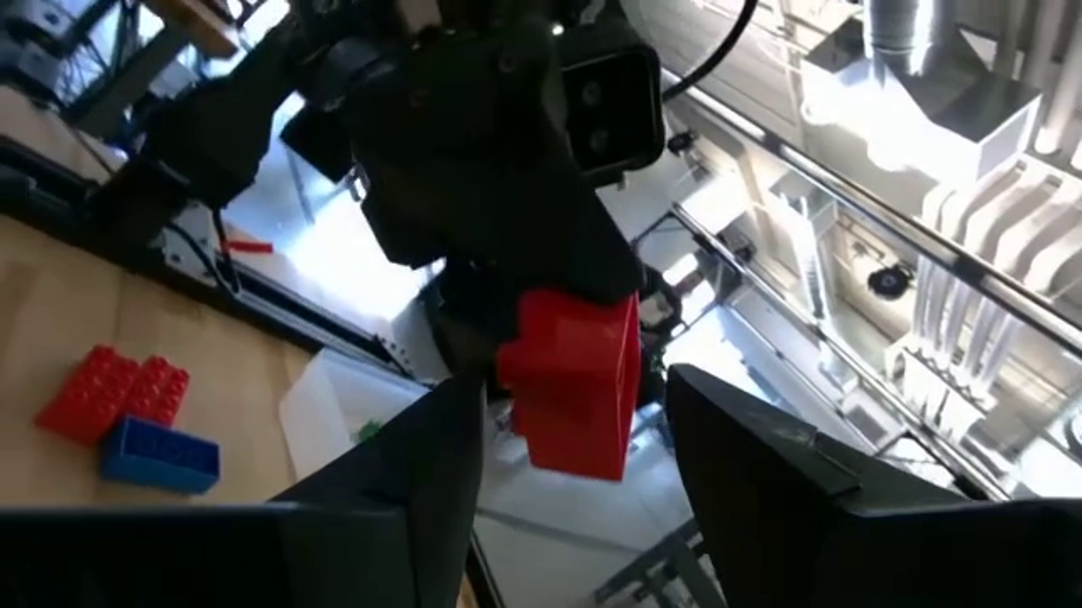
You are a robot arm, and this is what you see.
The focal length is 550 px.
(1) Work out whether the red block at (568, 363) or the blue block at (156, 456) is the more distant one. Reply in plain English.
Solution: When the red block at (568, 363) and the blue block at (156, 456) are compared by camera distance, the farther is the blue block.
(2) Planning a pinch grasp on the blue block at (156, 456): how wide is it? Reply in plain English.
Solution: To grasp the blue block at (156, 456), the gripper must open about 3.6 cm.
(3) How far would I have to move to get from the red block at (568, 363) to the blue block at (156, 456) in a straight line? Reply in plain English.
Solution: The direct distance between the red block at (568, 363) and the blue block at (156, 456) works out to 35.0 cm.
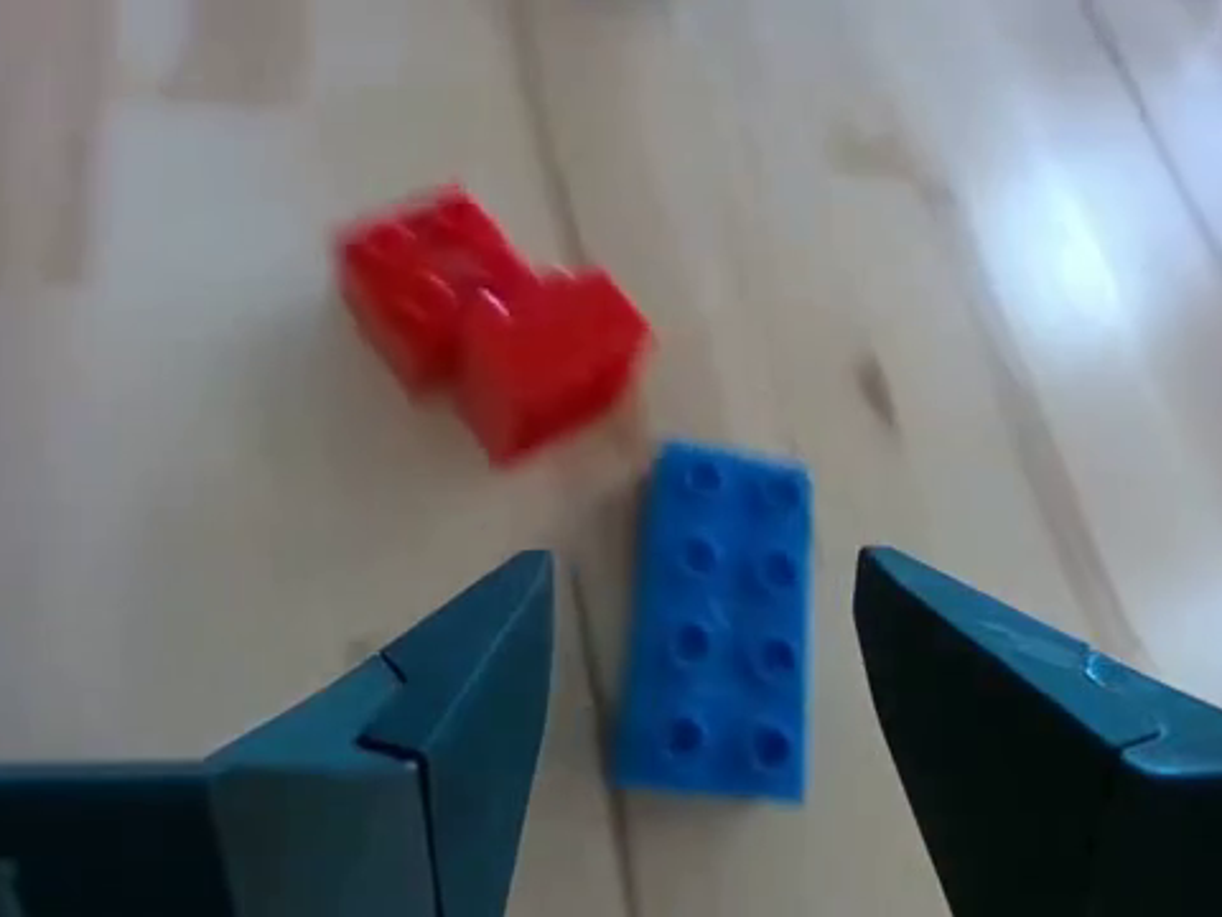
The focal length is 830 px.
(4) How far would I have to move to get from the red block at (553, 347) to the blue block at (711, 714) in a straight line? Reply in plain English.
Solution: The direct distance between the red block at (553, 347) and the blue block at (711, 714) works out to 7.2 cm.
